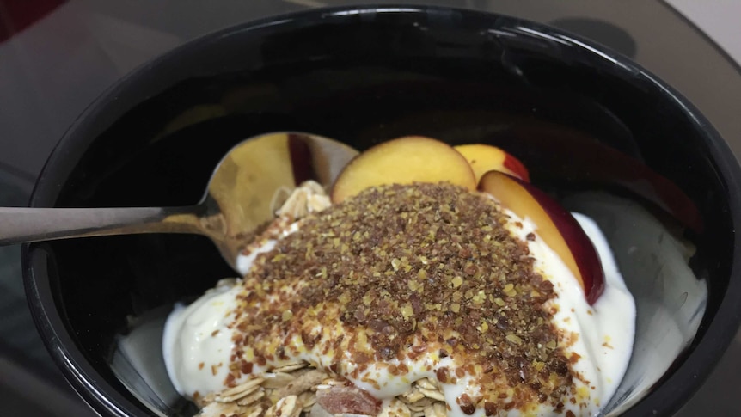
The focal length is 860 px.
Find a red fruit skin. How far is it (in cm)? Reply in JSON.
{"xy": [560, 224], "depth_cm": 22.9}
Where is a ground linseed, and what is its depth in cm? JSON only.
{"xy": [413, 294], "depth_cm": 20.9}
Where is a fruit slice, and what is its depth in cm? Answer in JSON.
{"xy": [404, 167], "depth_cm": 25.7}
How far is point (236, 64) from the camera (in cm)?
25.4
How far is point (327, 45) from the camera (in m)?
0.258
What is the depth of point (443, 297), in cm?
20.8
